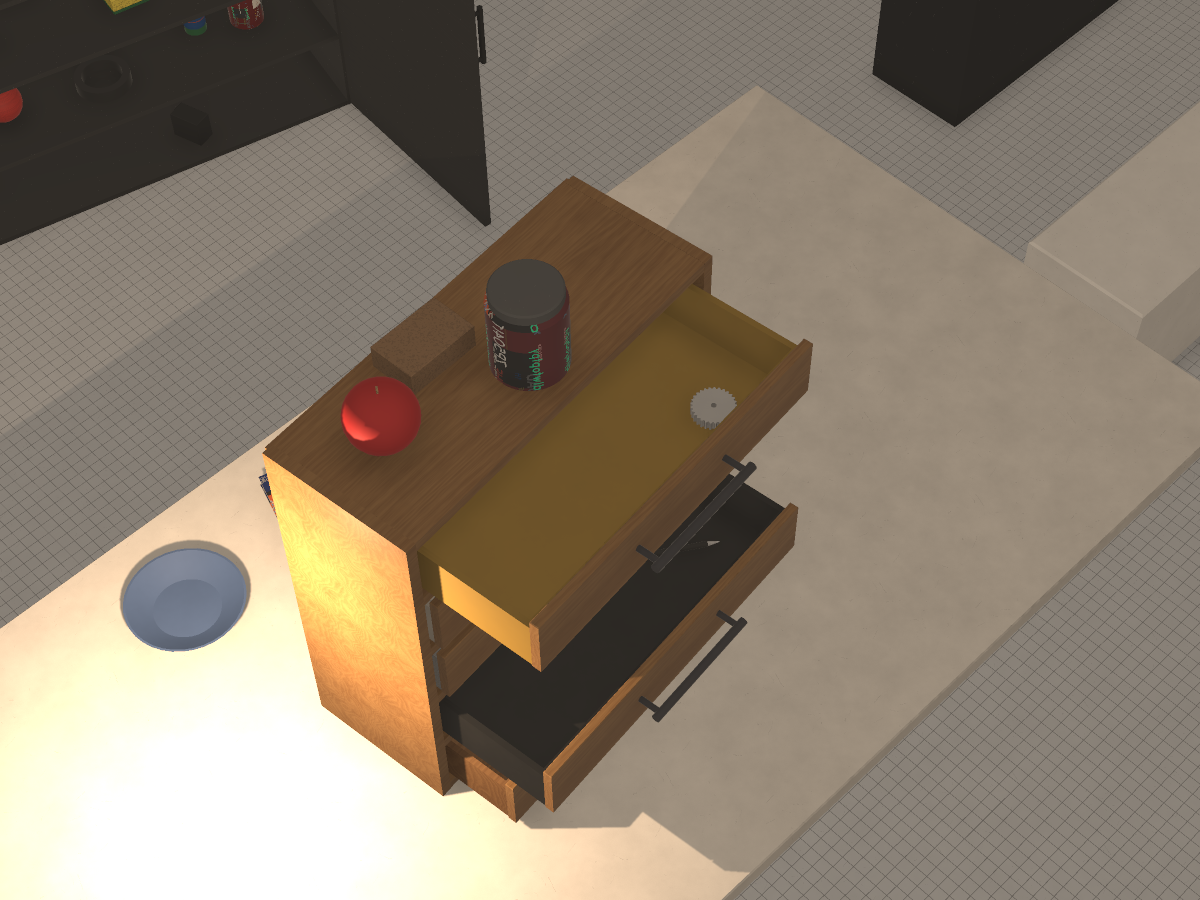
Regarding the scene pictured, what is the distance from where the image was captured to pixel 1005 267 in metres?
2.981

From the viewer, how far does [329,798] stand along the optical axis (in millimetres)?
2481

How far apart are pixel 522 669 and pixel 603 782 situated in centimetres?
17.5

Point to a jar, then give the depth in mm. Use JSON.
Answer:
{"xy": [528, 325], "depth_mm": 2102}

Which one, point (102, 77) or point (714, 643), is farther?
point (102, 77)

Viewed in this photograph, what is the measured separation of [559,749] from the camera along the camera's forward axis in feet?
7.822

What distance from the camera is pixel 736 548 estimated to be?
254.9 centimetres

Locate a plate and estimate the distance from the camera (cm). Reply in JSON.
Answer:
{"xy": [184, 600], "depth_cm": 264.8}

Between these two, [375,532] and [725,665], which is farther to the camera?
[725,665]

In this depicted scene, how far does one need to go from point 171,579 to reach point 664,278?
2.664ft

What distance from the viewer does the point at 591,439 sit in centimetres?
227.3

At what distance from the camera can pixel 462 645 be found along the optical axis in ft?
7.439

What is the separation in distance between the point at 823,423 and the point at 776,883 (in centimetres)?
73.7

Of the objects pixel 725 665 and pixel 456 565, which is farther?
pixel 725 665

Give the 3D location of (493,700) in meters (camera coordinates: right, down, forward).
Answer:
(-0.125, 0.293, 2.424)

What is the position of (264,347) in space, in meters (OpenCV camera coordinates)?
(-0.603, -0.184, 3.726)

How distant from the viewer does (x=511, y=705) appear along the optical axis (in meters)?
2.420

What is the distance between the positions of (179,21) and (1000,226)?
155.6 cm

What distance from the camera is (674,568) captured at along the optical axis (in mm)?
2533
